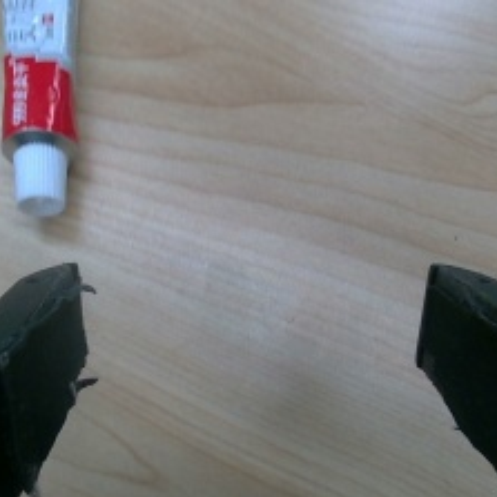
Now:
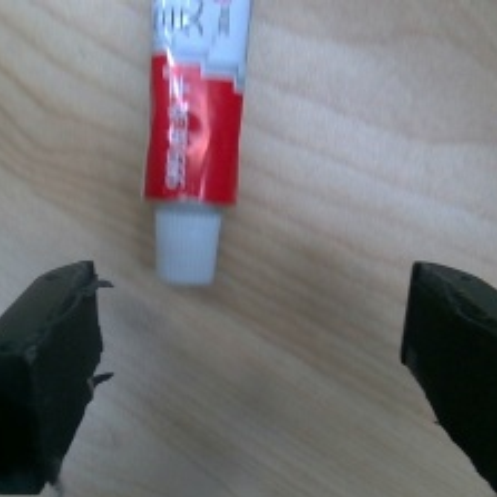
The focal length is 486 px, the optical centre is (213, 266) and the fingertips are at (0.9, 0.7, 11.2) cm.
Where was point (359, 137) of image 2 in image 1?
[177, 112]
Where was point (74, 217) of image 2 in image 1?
out of view
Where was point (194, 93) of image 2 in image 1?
[31, 70]
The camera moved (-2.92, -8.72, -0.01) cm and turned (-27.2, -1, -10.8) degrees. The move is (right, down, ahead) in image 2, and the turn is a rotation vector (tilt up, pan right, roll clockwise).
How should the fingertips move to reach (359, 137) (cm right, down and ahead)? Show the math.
Match in image 1: (177, 112)
Lens distortion: small
With the camera's turn undone = (177, 112) rotated by (27.2, 1, 10.8) degrees = (242, -220)
Parallax in y = -220 − 137 = -357 px
Pixels from centre = -220 − 266 = -486 px
Depth = (focal length × move down − pixels from centre × move ahead) / parallax = (486 × (-8.72) − (-486) × (-0.01)) / (-357) = (-4237.92 − 4.86) / (-357) = -4242.78 / (-357) = 11.9 cm
Right of the camera = (x − centre x) × depth / focal length = (359 − 213) × 11.9 / 486 = 3.6 cm
Down from the camera = (y − centre y) × depth / focal length = (137 − 266) × 11.9 / 486 = -3.2 cm
From the fingertips = (right, down, depth) − fingertips = (3.6, -3.2, 11.9) − (0.9, 0.7, 11.2) = (2.7, -3.9, 0.7) cm
Would the fingertips close on that exact spot? no
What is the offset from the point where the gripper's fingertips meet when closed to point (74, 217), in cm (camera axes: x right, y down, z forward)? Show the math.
Match in image 1: out of view, so can't triangulate
Depth ≈ 11.9 cm
Right of the camera = (x − centre x) × depth / focal length = (74 − 213) × 11.9 / 486 = -3.4 cm
Down from the camera = (y − centre y) × depth / focal length = (217 − 266) × 11.9 / 486 = -1.2 cm
From the fingertips = (right, down, depth) − fingertips = (-3.4, -1.2, 11.9) − (0.9, 0.7, 11.2) = (-4.3, -1.9, 0.7) cm
Would the fingertips close on that exact spot? maybe
